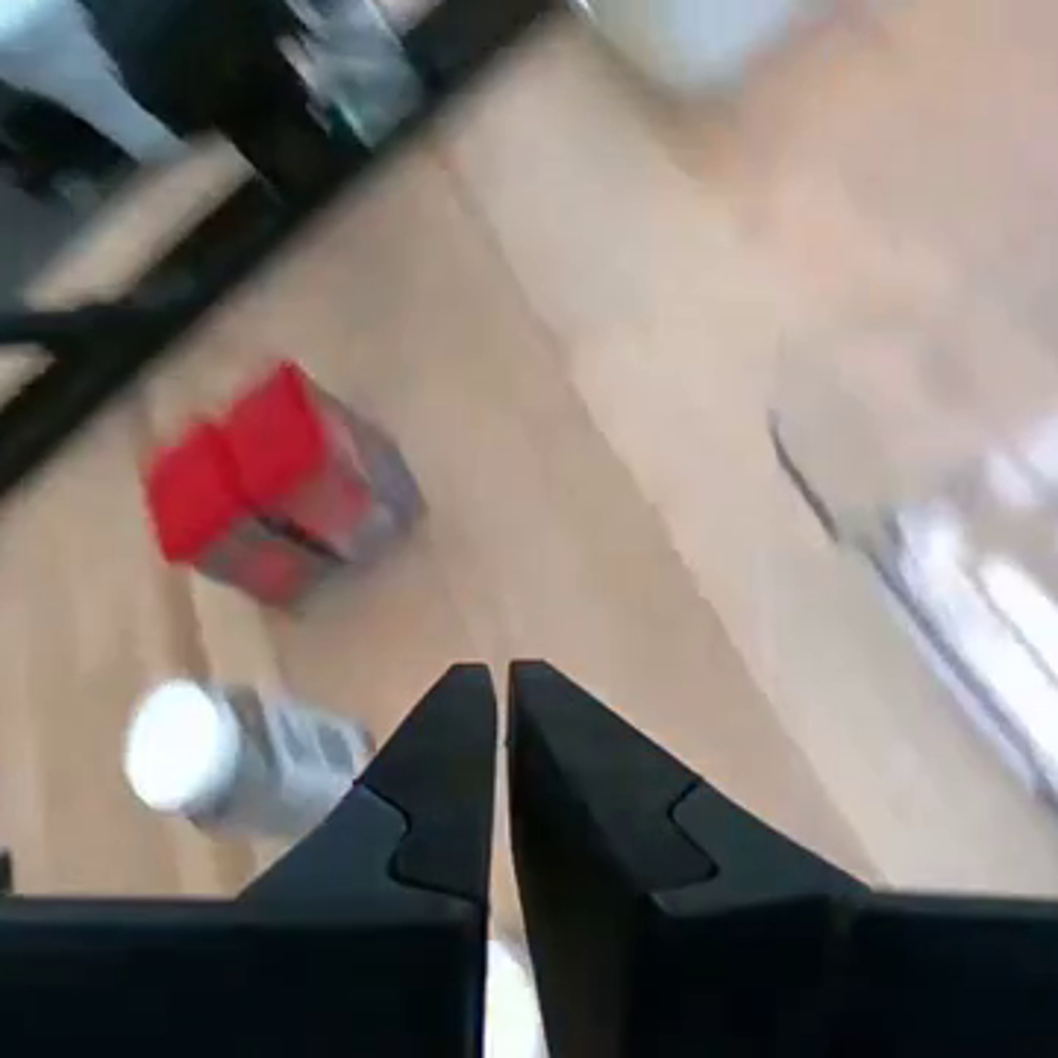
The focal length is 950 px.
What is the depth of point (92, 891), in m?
0.488
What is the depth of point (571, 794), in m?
0.074
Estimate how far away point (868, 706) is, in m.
0.312
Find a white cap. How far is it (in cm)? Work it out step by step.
Pixel: (186, 733)
Opposite edges: (167, 812), (198, 687)
Apparent span = √((198 − 167)² + (812 − 687)²) = 129 px
Actual span ≈ 4.4 cm
Distance from the camera = focal length × actual span ÷ apparent span = 950 × 4.4 ÷ 129 = 32.4 cm
